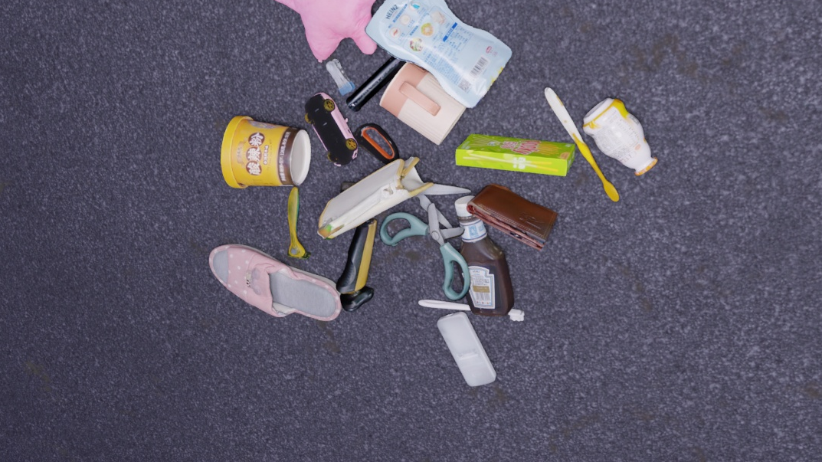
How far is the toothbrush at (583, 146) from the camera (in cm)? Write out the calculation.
Edges: (546, 87), (616, 201)
Actual size across the view ≈ 19.0 cm
Size in pixels = √((616 - 546)² + (201 - 87)²) = 134 px
Focal length ≈ 700 px
Distance from the camera = focal length × actual size / size in pixels = 700 × 19.0 / 134 = 99.3 cm
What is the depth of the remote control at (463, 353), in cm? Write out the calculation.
Edges: (448, 314), (484, 385)
Actual size across the view ≈ 13.4 cm
Size in pixels = √((484 - 448)² + (385 - 314)²) = 80 px
Distance from the camera = focal length × actual size / size in pixels = 700 × 13.4 / 80 = 117.2 cm
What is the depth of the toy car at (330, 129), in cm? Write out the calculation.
Edges: (312, 96), (351, 161)
Actual size across the view ≈ 12.2 cm
Size in pixels = √((351 - 312)² + (161 - 96)²) = 76 px
Distance from the camera = focal length × actual size / size in pixels = 700 × 12.2 / 76 = 112.4 cm
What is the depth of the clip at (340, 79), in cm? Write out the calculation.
Edges: (331, 59), (349, 93)
Actual size across the view ≈ 6.1 cm
Size in pixels = √((349 - 331)² + (93 - 59)²) = 38 px
Distance from the camera = focal length × actual size / size in pixels = 700 × 6.1 / 38 = 112.4 cm
